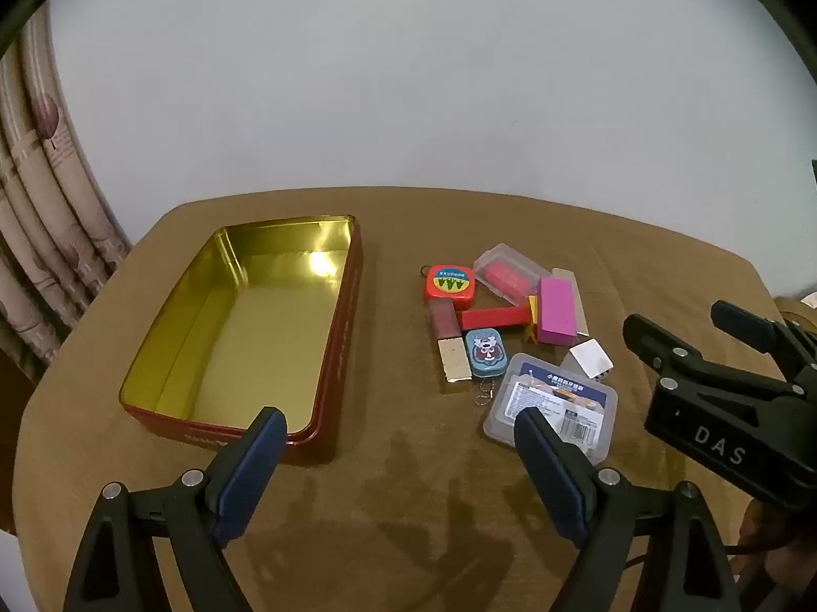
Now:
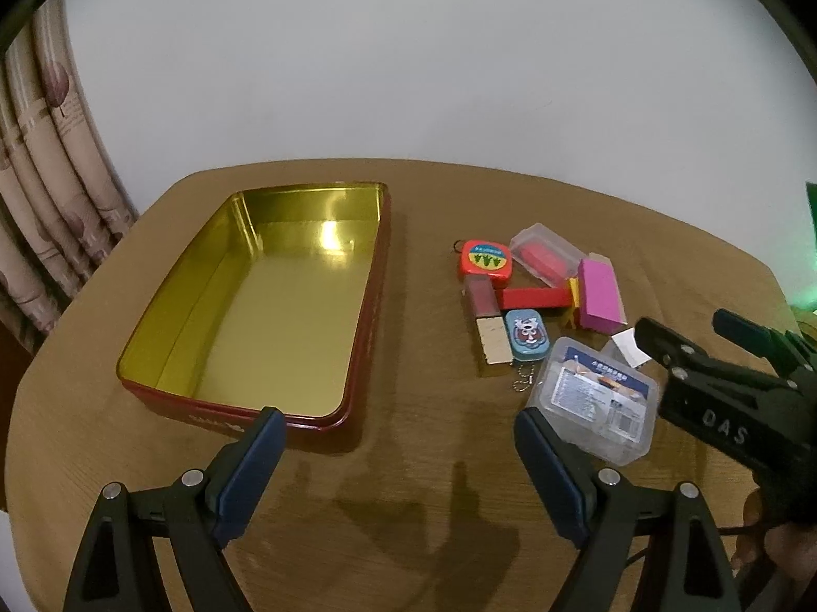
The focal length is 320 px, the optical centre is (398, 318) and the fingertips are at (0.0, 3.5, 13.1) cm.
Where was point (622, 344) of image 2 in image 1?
[581, 356]
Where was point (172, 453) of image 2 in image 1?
[170, 470]
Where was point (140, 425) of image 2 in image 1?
[141, 444]
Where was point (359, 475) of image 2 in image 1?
[336, 488]
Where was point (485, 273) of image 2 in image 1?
[448, 296]
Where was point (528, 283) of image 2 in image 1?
[490, 303]
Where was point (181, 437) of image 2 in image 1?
[176, 461]
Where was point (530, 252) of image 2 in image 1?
[493, 273]
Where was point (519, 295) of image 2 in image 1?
[480, 315]
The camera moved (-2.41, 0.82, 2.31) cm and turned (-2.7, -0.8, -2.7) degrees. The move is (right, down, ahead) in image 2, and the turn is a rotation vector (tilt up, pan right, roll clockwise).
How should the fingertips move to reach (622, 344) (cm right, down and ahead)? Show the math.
Same point in image 1: (581, 356)
Lens distortion: too large to triangulate
Estimated depth ~ 21.5 cm
Right of the camera ~ 18.4 cm
Down from the camera ~ 2.2 cm
From the fingertips = (right, down, depth) - fingertips = (18.4, 2.2, 21.5) - (0.0, 3.5, 13.1) = (18.4, -1.3, 8.4) cm
Is that point where the fingertips would close? no
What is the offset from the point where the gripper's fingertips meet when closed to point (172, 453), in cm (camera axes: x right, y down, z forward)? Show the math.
Same point in image 1: (170, 470)
Lens distortion: too large to triangulate
Estimated depth ~ 17.6 cm
Right of the camera ~ -16.6 cm
Down from the camera ~ 9.9 cm
From the fingertips = (right, down, depth) - fingertips = (-16.6, 9.9, 17.6) - (0.0, 3.5, 13.1) = (-16.6, 6.4, 4.5) cm
Is that point where the fingertips would close? no
